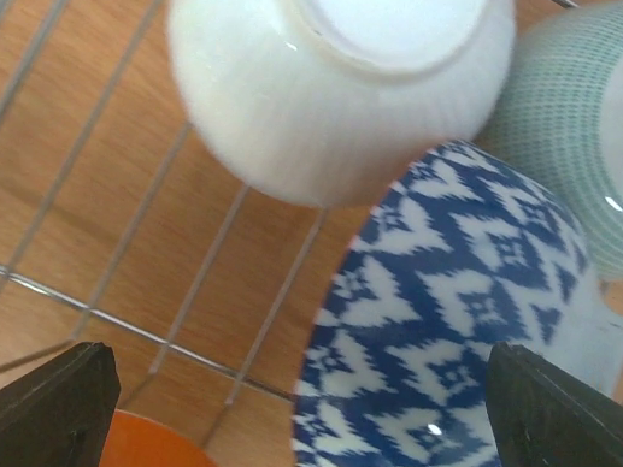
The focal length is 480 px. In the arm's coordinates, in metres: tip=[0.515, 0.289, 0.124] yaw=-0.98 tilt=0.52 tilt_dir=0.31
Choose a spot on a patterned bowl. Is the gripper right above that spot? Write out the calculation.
Patterned bowl: at (469, 259)
Going straight down, the gripper lands at: (298, 363)
Error right in the picture ≈ 0.037 m
Error up in the picture ≈ 0.021 m
Picture right, in the arm's axes = (cos(yaw), sin(yaw)) = (cos(-0.98), sin(-0.98)) = (0.557, -0.830)
Picture up, in the arm's axes = (-sin(yaw), cos(yaw)) = (0.830, 0.557)
Move = error right × picture right + error up × picture up = 0.037 × (0.557, -0.830) + 0.021 × (0.830, 0.557) = (0.038, -0.019) m
New position = tip + move = (0.515, 0.289) + (0.038, -0.019) = (0.553, 0.270) m
Length of the move = √(0.038² + (-0.019)²) = 0.042 m
Lined up (within 0.02 m)? 0.042 ≥ 0.02, so no
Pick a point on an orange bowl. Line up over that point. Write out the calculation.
Orange bowl: at (148, 459)
Going straight down, the gripper lands at: (298, 363)
Error right in the picture ≈ -0.033 m
Error up in the picture ≈ -0.024 m
Picture right, in the arm's axes = (cos(yaw), sin(yaw)) = (cos(-0.98), sin(-0.98)) = (0.557, -0.830)
Picture up, in the arm's axes = (-sin(yaw), cos(yaw)) = (0.830, 0.557)
Move = error right × picture right + error up × picture up = -0.033 × (0.557, -0.830) + (-0.024) × (0.830, 0.557) = (-0.038, 0.014) m
New position = tip + move = (0.515, 0.289) + (-0.038, 0.014) = (0.477, 0.303) m
Length of the move = √((-0.038)² + 0.014²) = 0.040 m
Already lined up (within 0.02 m)? 0.040 ≥ 0.02, so no
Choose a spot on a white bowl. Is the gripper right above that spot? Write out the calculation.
White bowl: at (341, 46)
Going straight down, the gripper lands at: (298, 363)
Error right in the picture ≈ 0.012 m
Error up in the picture ≈ 0.074 m
Picture right, in the arm's axes = (cos(yaw), sin(yaw)) = (cos(-0.98), sin(-0.98)) = (0.557, -0.830)
Picture up, in the arm's axes = (-sin(yaw), cos(yaw)) = (0.830, 0.557)
Move = error right × picture right + error up × picture up = 0.012 × (0.557, -0.830) + 0.074 × (0.830, 0.557) = (0.068, 0.031) m
New position = tip + move = (0.515, 0.289) + (0.068, 0.031) = (0.583, 0.320) m
Length of the move = √(0.068² + 0.031²) = 0.075 m
Lined up (within 0.02 m)? 0.075 ≥ 0.02, so no
